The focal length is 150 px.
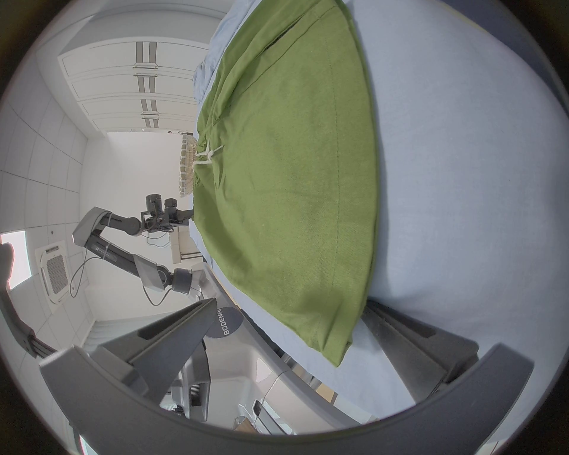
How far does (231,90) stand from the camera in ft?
0.542

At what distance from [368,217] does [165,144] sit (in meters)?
4.106

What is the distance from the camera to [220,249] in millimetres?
199

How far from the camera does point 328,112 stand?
0.238 feet

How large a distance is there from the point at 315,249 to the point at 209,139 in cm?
30.7

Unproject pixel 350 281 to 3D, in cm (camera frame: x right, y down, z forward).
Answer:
(3.5, 2.8, 7.5)

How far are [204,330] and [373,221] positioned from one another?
0.107 m

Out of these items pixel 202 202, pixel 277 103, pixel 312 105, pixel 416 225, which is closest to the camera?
pixel 416 225

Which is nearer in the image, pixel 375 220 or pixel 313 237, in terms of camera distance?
pixel 375 220

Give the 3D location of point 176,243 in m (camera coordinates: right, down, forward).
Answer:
(-2.222, 0.315, 2.758)

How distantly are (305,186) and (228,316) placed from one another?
27.6 cm

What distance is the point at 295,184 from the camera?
0.336 ft

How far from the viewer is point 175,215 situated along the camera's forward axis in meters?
0.443

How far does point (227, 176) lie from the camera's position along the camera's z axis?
8.67 inches

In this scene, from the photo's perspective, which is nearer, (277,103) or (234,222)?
(277,103)

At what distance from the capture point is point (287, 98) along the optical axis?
10.0 centimetres

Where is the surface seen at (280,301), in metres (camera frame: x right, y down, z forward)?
(-0.003, 0.058, 0.114)

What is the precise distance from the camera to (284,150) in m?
0.107

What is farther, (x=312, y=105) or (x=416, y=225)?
(x=312, y=105)

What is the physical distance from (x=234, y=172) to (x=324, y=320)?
0.195 meters

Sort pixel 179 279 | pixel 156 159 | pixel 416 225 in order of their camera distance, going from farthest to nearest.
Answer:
pixel 156 159
pixel 179 279
pixel 416 225

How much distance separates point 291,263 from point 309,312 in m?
0.037

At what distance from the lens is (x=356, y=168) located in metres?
0.066
